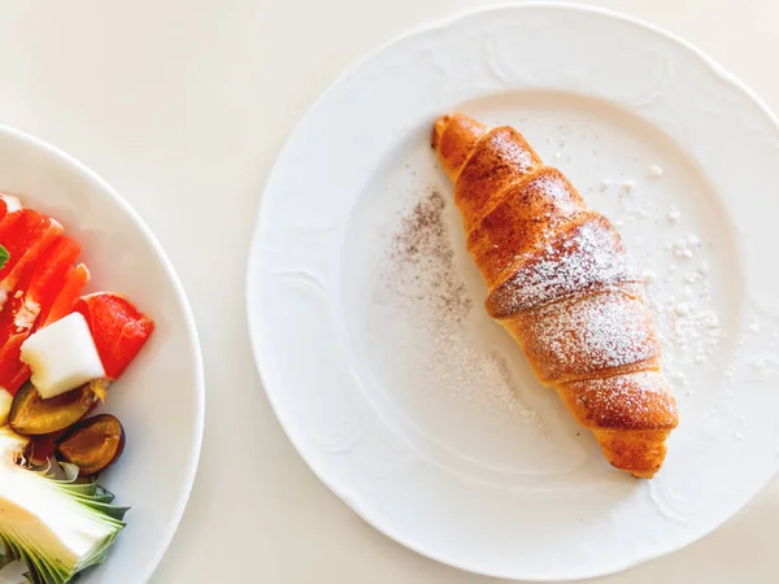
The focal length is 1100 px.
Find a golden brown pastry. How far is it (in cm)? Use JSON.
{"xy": [562, 288], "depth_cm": 43.2}
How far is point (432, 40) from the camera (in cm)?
46.1
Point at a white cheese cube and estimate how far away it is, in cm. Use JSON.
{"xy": [62, 356], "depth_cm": 42.9}
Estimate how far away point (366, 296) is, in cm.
46.5
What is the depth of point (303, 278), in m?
0.457
